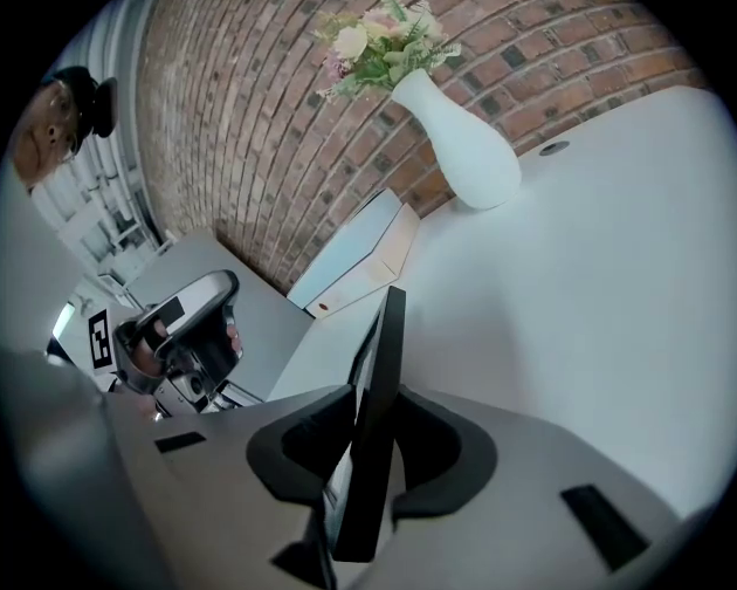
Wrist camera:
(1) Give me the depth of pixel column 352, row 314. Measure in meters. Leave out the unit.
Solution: 0.349
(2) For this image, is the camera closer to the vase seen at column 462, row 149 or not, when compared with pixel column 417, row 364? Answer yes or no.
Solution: No.
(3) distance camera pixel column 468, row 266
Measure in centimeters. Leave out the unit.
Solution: 17.6
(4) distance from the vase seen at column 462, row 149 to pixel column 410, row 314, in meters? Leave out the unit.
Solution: 0.223
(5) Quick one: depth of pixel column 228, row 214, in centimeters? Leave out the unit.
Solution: 69.1
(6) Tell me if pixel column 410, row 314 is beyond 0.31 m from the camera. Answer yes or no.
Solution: No.
